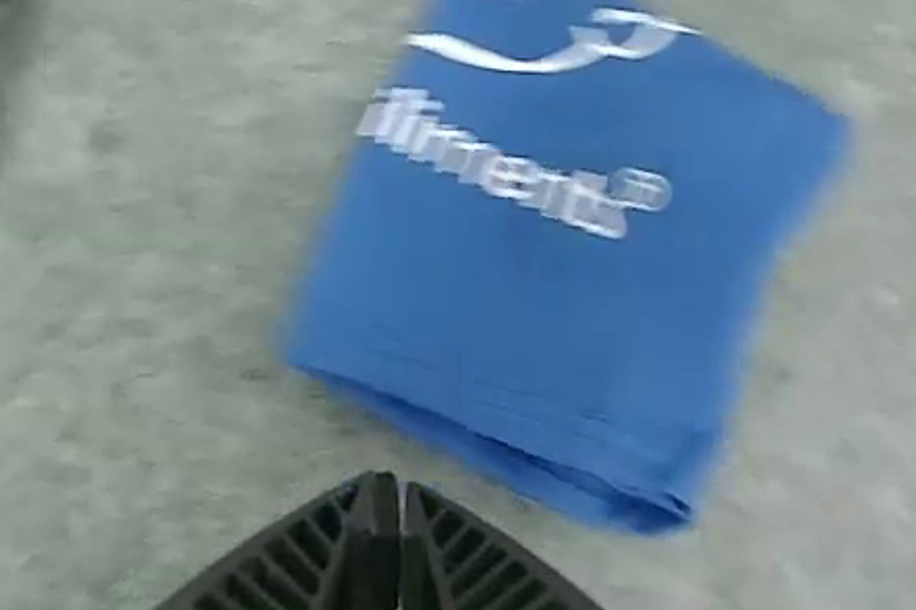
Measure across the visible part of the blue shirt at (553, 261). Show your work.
True span ≈ 15.2 cm
Endpoints: (456, 454), (674, 22)
Span in the image = √((674 − 456)² + (454 − 22)²) = 484 px
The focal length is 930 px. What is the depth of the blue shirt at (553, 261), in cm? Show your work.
Depth = focal length × true span / span in the image = 930 × 15.2 / 484 = 29.2 cm
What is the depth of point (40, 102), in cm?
27.9
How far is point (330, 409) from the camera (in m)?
0.287
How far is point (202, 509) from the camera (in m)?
0.279
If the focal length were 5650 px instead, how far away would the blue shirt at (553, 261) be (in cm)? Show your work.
Depth = focal length × true span / span in the image = 5650 × 15.2 / 484 = 177.4 cm
